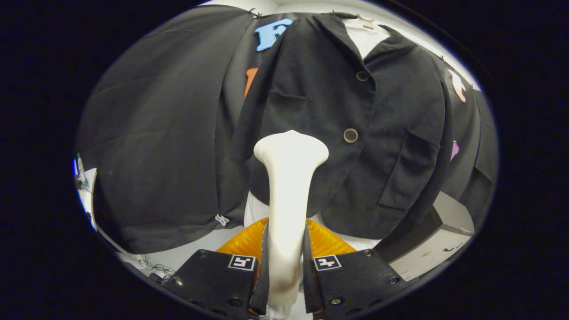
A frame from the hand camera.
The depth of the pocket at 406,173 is 17 cm.
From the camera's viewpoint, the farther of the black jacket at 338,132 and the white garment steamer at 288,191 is the black jacket.
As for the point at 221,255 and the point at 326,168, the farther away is the point at 326,168.
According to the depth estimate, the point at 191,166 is 72 cm from the camera.
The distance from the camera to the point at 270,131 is 24 cm.
